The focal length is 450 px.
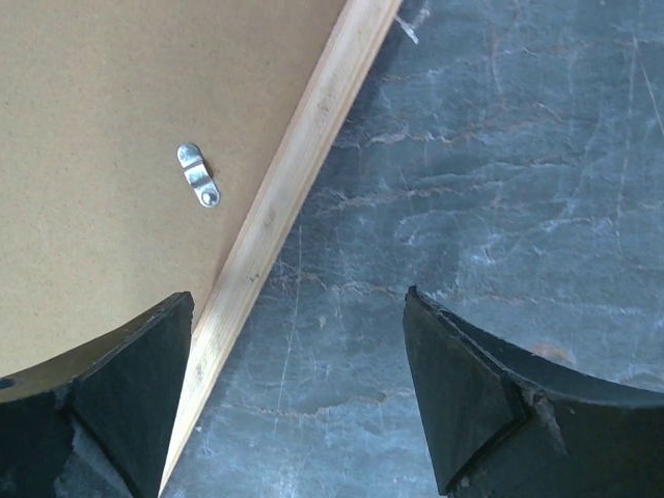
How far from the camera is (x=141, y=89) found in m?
0.158

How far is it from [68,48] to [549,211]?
0.186 meters

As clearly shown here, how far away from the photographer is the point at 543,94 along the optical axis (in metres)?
0.164

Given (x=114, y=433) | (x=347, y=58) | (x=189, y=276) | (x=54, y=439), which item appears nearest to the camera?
(x=54, y=439)

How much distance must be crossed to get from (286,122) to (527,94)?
3.39 inches

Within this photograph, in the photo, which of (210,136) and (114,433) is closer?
(114,433)

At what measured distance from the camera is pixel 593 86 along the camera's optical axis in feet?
0.536

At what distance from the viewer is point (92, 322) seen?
0.592 ft

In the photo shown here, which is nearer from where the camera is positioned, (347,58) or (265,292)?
(347,58)

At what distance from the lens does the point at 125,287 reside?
0.581 ft

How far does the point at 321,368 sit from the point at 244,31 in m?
0.134

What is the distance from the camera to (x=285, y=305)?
181 mm

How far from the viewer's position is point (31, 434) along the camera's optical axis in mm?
58

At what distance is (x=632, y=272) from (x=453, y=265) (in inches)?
2.73

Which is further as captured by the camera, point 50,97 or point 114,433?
point 50,97

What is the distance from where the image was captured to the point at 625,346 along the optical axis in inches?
7.47

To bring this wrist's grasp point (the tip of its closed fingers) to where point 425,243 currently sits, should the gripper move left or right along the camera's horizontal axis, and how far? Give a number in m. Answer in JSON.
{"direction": "right", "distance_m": 0.048}

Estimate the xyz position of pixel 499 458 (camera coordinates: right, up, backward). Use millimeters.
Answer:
(29, -36, -79)

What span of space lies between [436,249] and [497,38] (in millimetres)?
77

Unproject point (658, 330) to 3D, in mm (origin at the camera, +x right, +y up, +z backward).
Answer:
(131, -33, -188)

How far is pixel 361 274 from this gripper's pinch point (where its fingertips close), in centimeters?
3.8

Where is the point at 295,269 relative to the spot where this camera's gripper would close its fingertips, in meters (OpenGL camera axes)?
(-0.003, 0.009, -0.029)

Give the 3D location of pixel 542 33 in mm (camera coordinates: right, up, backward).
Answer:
(72, 74, -158)

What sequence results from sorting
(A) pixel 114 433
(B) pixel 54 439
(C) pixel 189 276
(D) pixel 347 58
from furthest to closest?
(C) pixel 189 276 → (D) pixel 347 58 → (A) pixel 114 433 → (B) pixel 54 439

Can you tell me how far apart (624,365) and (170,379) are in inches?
7.09

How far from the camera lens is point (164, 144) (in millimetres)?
163

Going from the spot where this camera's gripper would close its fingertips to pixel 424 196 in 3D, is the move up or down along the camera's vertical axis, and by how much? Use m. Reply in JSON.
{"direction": "up", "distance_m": 0.037}
